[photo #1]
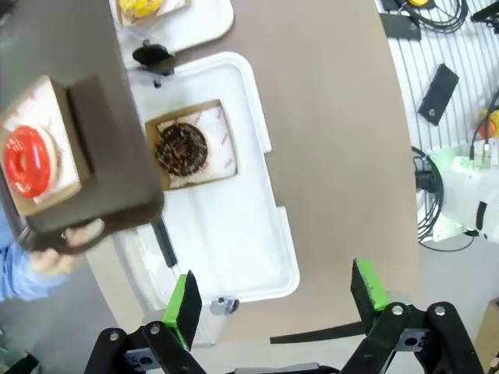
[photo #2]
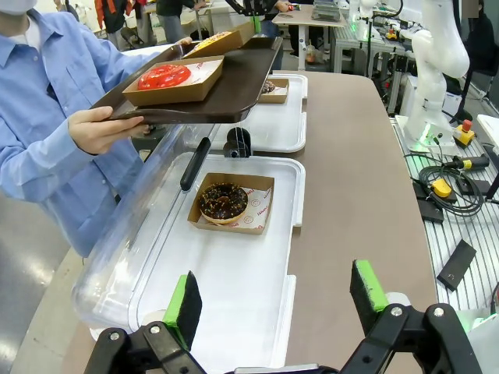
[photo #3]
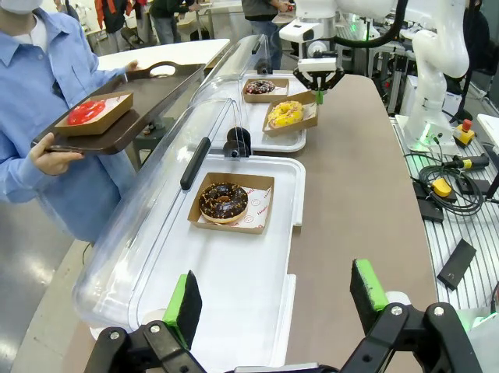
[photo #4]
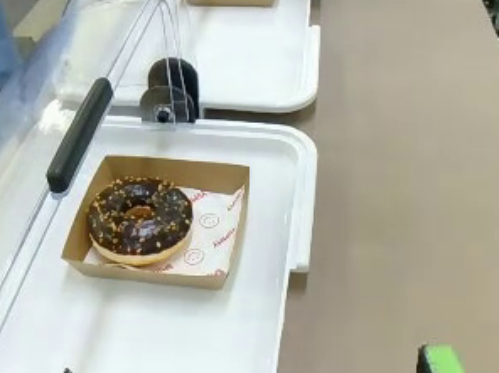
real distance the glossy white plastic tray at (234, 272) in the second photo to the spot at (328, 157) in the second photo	41 cm
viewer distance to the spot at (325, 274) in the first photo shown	53 cm
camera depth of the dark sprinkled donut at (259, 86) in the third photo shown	86 cm
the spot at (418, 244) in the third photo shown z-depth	49 cm
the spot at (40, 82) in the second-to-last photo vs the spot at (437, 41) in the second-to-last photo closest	the spot at (40, 82) in the second-to-last photo
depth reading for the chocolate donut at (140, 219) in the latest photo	53 cm
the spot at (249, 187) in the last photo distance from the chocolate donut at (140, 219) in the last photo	11 cm
